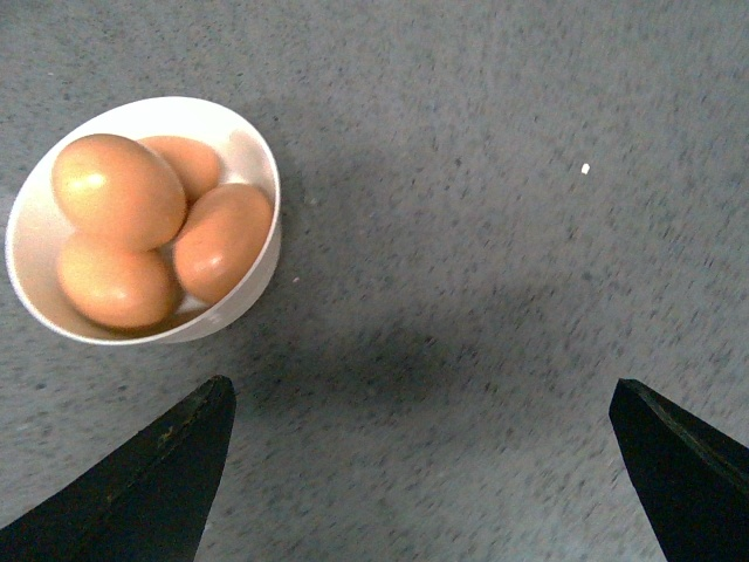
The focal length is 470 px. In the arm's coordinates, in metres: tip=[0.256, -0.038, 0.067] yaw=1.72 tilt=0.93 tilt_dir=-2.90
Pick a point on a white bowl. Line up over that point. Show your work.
White bowl: pixel (40, 228)
Going straight down, the gripper lands at: (424, 439)
Offset right in the image ≈ -0.166 m
Offset up in the image ≈ 0.085 m
Image right, in the arm's axes = (cos(yaw), sin(yaw)) = (cos(1.72), sin(1.72)) = (-0.149, 0.989)
Image up, in the arm's axes = (-sin(yaw), cos(yaw)) = (-0.989, -0.149)
Move = offset right · image right + offset up · image up = -0.166 · (-0.149, 0.989) + 0.085 · (-0.989, -0.149) = (-0.059, -0.177) m
New position = tip + move = (0.256, -0.038) + (-0.059, -0.177) = (0.197, -0.215) m
Length of the move = √((-0.059)² + (-0.177)²) = 0.187 m
Lined up before the move (within 0.02 m)? 0.187 ≥ 0.02, so no
